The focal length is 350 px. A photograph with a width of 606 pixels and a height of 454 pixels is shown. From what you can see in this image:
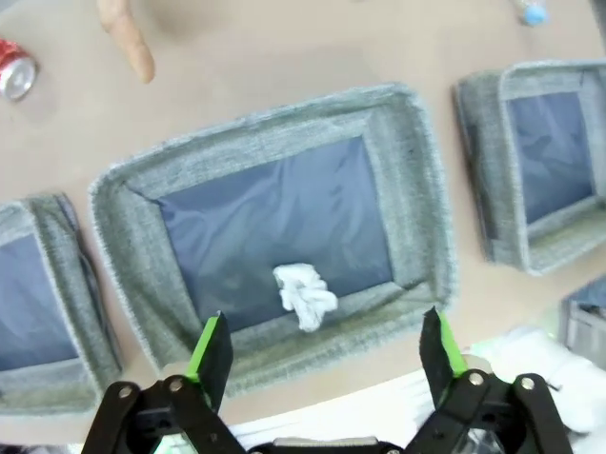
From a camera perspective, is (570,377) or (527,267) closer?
(527,267)

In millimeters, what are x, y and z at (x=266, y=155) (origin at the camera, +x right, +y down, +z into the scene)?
(-35, -68, 323)

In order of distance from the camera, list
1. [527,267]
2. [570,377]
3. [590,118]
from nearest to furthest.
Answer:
[527,267] → [590,118] → [570,377]

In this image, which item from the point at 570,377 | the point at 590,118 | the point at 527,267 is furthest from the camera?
the point at 570,377

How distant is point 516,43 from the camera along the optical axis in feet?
1.131

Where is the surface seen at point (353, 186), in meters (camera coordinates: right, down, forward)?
(0.050, -0.041, 0.341)

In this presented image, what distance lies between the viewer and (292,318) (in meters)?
0.353

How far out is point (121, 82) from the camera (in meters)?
0.302

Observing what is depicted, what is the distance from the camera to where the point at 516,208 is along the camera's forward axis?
28.9 cm

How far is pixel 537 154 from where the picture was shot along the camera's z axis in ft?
1.198

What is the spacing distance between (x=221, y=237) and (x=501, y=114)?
0.292 meters

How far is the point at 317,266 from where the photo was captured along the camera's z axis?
1.149 feet

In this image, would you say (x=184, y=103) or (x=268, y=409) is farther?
(x=268, y=409)

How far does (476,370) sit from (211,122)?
30.8cm

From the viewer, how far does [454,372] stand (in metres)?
0.094

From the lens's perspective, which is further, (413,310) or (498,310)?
(498,310)

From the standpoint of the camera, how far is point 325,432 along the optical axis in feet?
1.809

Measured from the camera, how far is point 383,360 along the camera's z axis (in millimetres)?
383

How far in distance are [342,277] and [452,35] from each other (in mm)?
308

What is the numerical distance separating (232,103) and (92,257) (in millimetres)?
218

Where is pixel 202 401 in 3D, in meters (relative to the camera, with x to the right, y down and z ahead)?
(-0.029, 0.051, 0.089)

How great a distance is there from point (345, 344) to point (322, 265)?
3.37 inches

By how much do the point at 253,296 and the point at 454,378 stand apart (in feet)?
0.889
